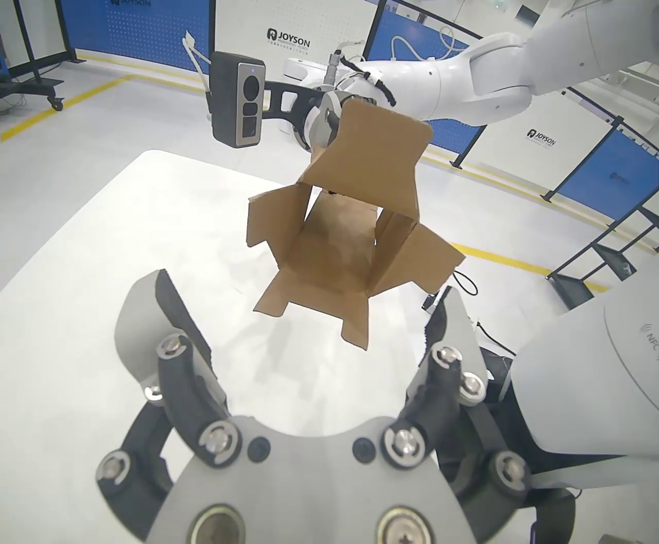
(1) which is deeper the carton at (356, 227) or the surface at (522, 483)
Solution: The carton at (356, 227).
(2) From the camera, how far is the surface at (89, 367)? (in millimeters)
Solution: 265 mm.
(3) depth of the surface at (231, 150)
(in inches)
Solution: 73.3 in.
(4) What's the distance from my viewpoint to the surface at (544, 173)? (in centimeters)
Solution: 291.2 cm.
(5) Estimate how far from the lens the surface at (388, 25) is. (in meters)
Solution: 2.043 m.
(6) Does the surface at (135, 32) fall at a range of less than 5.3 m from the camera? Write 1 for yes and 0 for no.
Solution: 1
